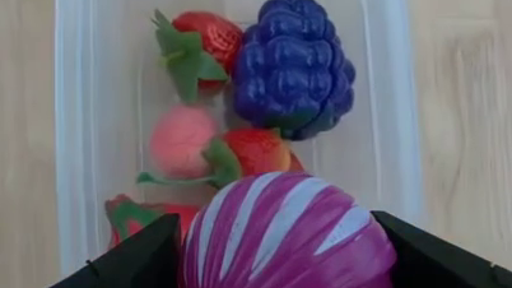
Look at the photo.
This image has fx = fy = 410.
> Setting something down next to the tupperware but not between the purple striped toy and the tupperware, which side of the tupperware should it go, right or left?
left
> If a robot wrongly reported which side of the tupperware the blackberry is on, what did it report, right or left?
left
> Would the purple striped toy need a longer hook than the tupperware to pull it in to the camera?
no
